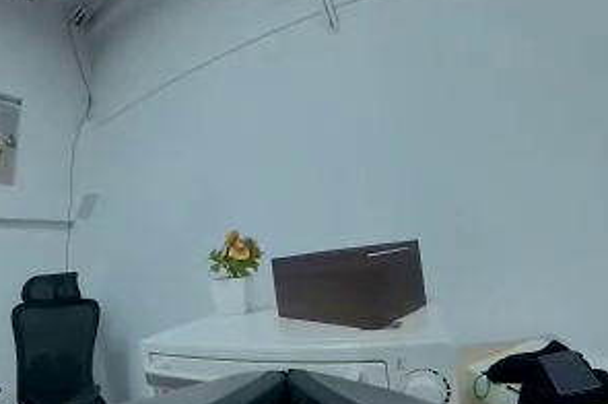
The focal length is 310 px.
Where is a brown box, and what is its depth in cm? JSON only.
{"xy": [369, 285], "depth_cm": 35.4}
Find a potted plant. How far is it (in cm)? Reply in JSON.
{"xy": [233, 264], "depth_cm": 55.5}
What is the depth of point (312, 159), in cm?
119.6
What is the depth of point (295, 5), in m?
1.262
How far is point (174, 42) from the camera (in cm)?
155.4
